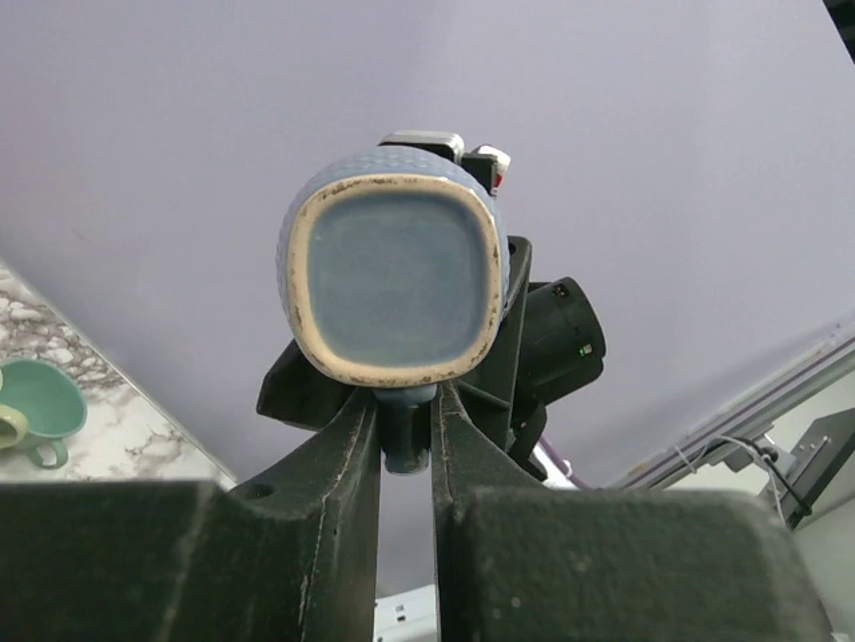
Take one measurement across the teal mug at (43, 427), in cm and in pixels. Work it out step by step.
True span: about 11.1 cm
Edges: (43, 361), (43, 467)
Span in pixels = 467 - 361 = 106 px
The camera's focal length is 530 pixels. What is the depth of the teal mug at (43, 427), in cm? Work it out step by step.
Distance = focal length * true span / span in pixels = 530 * 11.1 / 106 = 55.5 cm
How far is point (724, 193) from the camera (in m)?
0.646
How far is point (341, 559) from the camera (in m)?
0.073
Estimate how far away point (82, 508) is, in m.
0.033
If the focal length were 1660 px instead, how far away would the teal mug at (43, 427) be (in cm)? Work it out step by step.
Distance = focal length * true span / span in pixels = 1660 * 11.1 / 106 = 173.8 cm
